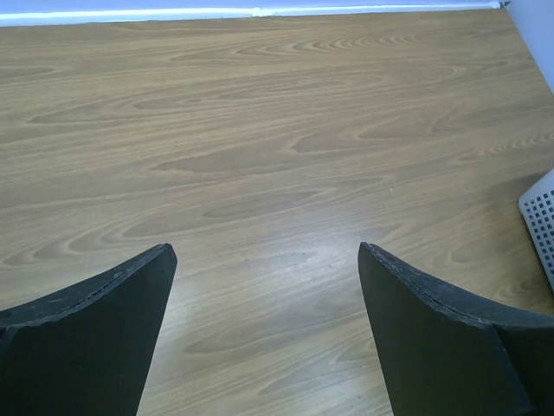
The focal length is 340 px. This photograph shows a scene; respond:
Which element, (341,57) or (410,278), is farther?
(341,57)

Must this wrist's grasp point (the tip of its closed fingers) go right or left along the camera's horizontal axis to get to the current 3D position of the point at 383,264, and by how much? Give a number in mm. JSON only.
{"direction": "right", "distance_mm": 42}

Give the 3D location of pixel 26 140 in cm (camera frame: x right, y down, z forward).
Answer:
(-30.1, -8.6, 39.9)

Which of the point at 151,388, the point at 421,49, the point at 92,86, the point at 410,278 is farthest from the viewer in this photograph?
the point at 421,49

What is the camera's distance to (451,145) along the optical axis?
54.4cm

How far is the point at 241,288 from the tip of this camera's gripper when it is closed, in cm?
26.6

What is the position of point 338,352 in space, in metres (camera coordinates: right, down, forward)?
(0.070, 0.167, 0.405)

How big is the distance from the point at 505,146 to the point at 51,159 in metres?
0.679

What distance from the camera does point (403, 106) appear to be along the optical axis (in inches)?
21.54

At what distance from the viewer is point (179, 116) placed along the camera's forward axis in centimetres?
45.2

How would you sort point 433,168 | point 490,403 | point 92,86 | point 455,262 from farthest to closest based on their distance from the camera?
point 433,168
point 455,262
point 92,86
point 490,403

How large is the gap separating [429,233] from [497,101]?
1.015ft

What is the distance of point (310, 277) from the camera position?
42.5 centimetres

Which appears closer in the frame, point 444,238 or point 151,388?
point 151,388

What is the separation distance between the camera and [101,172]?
16.04 inches

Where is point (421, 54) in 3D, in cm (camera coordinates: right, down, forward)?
(25.2, -28.0, 59.4)

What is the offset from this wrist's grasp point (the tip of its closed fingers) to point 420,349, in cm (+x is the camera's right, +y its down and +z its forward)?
(4.2, 1.9, -6.3)

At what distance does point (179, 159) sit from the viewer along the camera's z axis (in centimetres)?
43.4

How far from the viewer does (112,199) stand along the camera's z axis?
0.400 m

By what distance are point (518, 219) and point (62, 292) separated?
618mm

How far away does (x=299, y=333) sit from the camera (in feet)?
1.318

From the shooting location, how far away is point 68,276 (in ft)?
1.200

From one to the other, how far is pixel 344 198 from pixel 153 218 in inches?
9.87

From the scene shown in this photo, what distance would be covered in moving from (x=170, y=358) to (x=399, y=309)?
0.330m

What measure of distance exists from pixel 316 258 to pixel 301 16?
0.402 meters

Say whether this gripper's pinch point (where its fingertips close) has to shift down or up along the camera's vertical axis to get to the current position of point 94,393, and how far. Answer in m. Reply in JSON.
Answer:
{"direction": "down", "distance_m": 0.030}

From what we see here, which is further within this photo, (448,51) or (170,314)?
(448,51)
